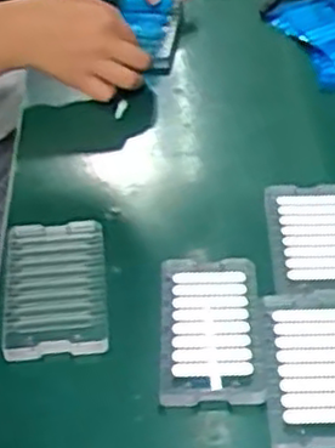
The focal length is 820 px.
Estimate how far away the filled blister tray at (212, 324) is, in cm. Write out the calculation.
Opposite edges: (212, 261), (212, 403)
Actual size ≈ 9.6 cm
Apparent size = 403 - 261 = 142 px
Distance from the camera = focal length × actual size / apparent size = 820 × 9.6 / 142 = 55.4 cm
